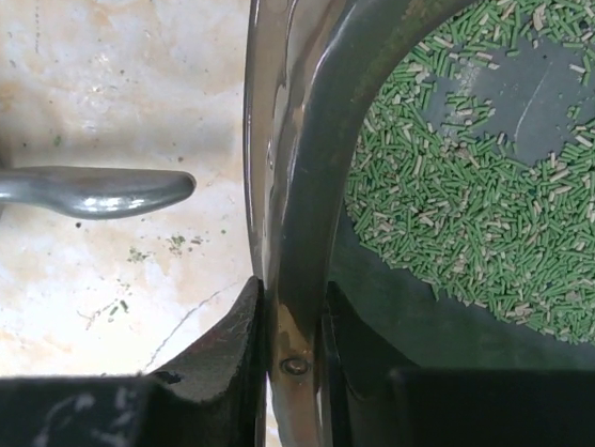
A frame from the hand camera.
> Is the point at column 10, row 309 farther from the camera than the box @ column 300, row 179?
Yes.
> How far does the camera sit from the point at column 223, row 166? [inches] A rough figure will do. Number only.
8
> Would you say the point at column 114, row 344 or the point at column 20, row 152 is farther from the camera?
point at column 114, row 344
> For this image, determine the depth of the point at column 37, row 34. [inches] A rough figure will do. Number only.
8
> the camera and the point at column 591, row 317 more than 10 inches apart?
No.
